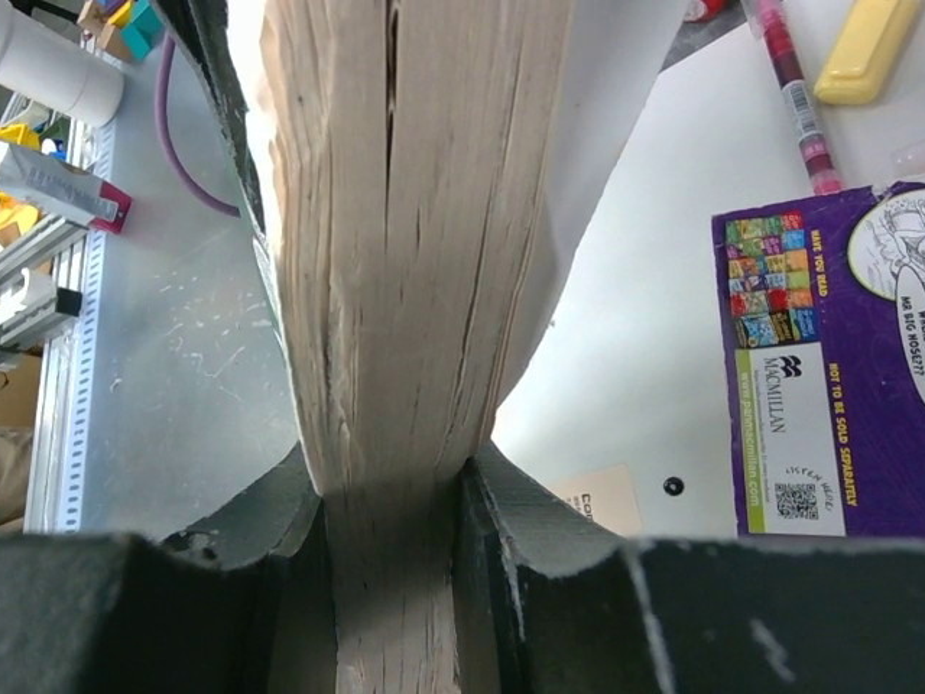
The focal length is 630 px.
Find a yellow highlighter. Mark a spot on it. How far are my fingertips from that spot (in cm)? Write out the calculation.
Where the fingertips would meet: at (399, 419), depth ≈ 15.0 cm
Yellow highlighter: at (862, 58), depth ≈ 25.3 cm
Ahead = object depth - fingertip depth = 25.3 - 15.0 = 10.3 cm
Right of the fingertips ≈ 18.8 cm
Down from the fingertips ≈ -13.6 cm
Straight-line distance = sqrt(ahead^2 + right^2 + down^2) = sqrt(10.3^2 + 18.8^2 + (-13.6)^2) = 25.4 cm
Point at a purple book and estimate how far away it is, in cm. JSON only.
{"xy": [870, 275], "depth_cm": 22.0}
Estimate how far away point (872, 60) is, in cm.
25.2
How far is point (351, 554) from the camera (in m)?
0.101
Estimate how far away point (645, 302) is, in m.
0.295
